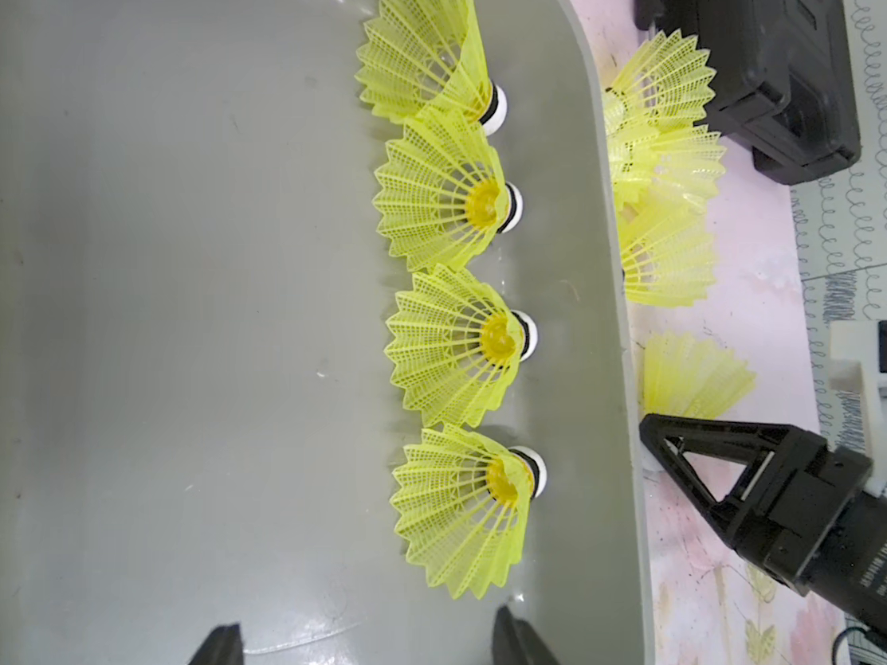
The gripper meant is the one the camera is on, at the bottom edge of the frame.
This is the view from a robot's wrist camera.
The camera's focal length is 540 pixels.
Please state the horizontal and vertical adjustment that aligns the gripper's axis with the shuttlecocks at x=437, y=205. Right 0.033 metres; up 0.029 metres.
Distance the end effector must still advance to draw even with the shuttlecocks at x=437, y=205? 0.203 metres.
